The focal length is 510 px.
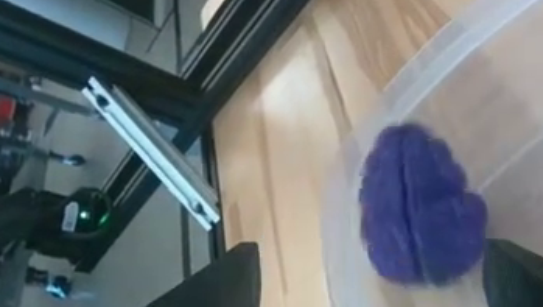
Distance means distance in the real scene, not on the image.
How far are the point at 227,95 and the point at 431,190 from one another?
294 mm

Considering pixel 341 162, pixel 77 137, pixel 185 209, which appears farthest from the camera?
pixel 77 137

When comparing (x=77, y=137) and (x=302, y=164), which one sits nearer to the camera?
(x=302, y=164)

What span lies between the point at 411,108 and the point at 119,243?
0.438m

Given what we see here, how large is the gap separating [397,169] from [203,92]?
0.290m

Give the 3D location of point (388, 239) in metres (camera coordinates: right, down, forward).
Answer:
(0.045, 0.033, 0.189)

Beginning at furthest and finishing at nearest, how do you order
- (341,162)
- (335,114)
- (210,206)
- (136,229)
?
1. (136,229)
2. (210,206)
3. (335,114)
4. (341,162)

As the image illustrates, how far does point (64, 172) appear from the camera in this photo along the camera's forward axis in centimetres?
382.5

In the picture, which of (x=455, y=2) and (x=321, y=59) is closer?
(x=455, y=2)

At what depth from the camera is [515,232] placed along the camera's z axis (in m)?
0.188

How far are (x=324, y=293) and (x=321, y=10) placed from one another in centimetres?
20.6

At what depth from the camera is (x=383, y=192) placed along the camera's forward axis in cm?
19.3

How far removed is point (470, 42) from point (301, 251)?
0.162 metres

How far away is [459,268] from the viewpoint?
18.3 cm

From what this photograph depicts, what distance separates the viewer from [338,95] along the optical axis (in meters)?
0.322

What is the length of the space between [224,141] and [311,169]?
135mm

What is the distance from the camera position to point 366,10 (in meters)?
0.326

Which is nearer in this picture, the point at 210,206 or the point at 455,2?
the point at 455,2

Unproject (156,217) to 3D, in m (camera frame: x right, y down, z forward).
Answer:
(-0.109, 0.062, 0.501)

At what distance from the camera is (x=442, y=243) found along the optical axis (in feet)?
0.596

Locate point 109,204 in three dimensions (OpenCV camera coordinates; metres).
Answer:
(-0.176, 0.057, 0.577)

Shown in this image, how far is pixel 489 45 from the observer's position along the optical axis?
232mm

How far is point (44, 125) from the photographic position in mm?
3972
